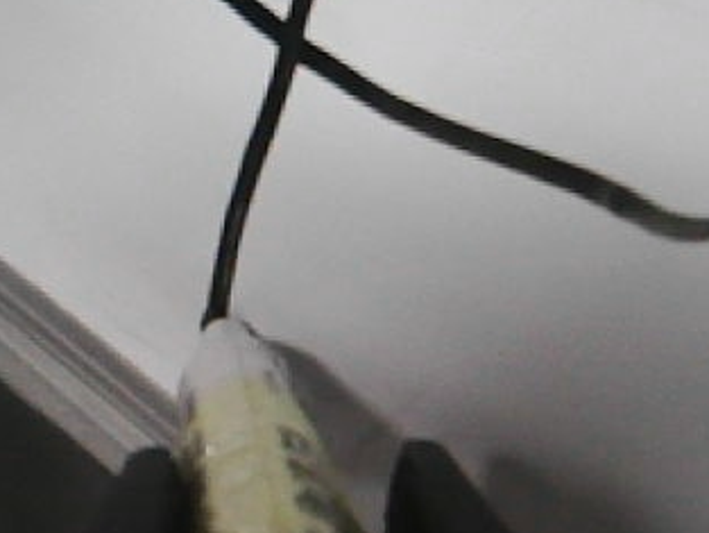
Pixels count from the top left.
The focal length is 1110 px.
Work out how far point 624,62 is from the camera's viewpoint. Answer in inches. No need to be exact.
Its depth is about 6 inches.
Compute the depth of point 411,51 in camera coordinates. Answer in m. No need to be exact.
0.15 meters or so.
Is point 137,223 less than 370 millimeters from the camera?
Yes
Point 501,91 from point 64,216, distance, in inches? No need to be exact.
Straight line: 3 inches.
